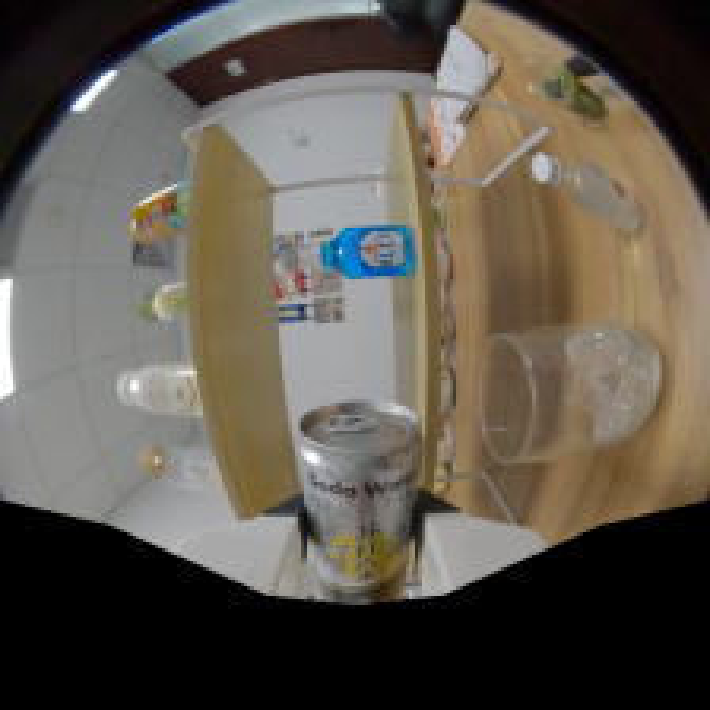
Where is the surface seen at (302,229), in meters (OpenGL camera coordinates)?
(-0.390, 0.946, -1.883)

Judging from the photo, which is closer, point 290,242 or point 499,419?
point 499,419

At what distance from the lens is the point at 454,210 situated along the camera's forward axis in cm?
48.2

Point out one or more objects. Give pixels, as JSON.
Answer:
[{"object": "soda water can", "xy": [359, 499]}, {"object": "ice-filled glass", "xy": [568, 391]}]

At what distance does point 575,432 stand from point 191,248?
25.6cm

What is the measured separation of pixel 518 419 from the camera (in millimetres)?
133

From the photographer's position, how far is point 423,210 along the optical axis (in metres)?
0.159

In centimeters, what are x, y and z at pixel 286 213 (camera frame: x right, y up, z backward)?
(-51.9, 108.9, -186.3)

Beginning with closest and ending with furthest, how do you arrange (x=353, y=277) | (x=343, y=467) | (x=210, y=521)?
1. (x=343, y=467)
2. (x=353, y=277)
3. (x=210, y=521)

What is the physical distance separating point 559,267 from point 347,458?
10.45 inches

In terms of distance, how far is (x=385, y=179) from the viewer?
318mm

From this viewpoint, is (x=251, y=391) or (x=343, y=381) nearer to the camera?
(x=251, y=391)

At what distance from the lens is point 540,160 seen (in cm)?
8.9

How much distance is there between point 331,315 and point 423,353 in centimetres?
185.3

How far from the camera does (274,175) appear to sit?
180.5 centimetres

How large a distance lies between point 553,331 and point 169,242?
2647mm

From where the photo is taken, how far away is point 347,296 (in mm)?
1971

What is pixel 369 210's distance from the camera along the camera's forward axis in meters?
1.838
